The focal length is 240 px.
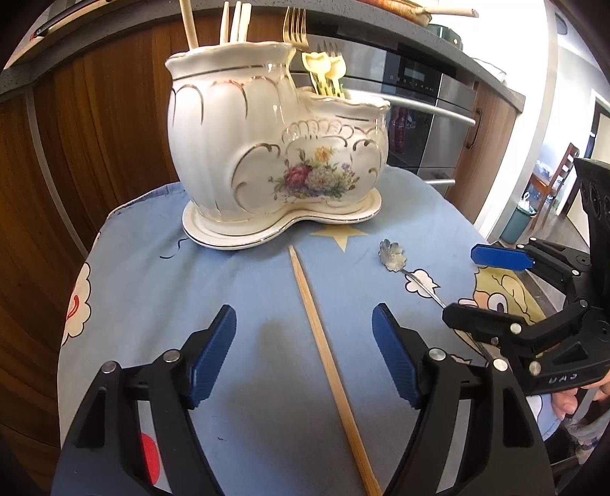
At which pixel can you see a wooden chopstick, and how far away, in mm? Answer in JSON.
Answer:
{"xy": [328, 354], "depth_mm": 129}

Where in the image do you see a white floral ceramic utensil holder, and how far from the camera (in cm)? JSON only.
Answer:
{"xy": [267, 153], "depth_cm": 12.8}

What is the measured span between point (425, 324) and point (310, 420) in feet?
0.34

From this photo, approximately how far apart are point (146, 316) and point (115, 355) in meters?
0.04

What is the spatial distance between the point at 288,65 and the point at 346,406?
8.02 inches

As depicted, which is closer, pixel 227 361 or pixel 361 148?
pixel 227 361

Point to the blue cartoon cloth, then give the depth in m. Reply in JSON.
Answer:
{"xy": [236, 290], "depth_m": 0.158}

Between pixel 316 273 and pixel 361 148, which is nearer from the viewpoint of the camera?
pixel 361 148

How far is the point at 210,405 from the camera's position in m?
0.10

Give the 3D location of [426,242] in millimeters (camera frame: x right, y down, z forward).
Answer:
(124, -7, 212)

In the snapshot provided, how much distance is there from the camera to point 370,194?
217mm

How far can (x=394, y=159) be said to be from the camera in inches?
20.98

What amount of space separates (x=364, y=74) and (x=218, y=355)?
0.49m

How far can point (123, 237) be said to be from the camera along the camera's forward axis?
0.573 ft

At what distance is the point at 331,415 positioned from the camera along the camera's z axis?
0.336 feet

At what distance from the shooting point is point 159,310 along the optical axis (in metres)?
0.14

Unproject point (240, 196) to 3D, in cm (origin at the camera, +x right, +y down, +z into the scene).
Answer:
(-3.9, -3.4, 14.3)

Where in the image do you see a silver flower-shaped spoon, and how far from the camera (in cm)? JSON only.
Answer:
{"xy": [392, 255], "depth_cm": 18.7}

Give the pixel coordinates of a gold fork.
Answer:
[294, 25]

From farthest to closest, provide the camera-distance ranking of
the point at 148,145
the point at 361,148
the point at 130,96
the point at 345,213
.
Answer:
the point at 148,145 → the point at 130,96 → the point at 345,213 → the point at 361,148

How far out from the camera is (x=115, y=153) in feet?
0.91

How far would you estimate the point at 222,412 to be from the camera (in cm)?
9.8
